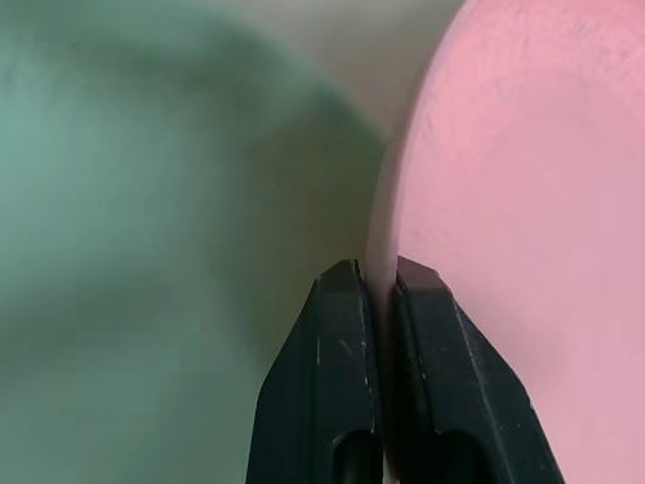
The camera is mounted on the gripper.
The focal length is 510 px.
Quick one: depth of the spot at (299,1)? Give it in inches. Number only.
6.4
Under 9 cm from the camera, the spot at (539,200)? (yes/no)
No.
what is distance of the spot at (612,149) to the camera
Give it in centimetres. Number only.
16.6
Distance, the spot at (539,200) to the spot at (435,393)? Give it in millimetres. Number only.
96
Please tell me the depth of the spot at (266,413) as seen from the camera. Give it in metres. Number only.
0.064
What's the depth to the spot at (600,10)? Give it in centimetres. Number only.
15.7
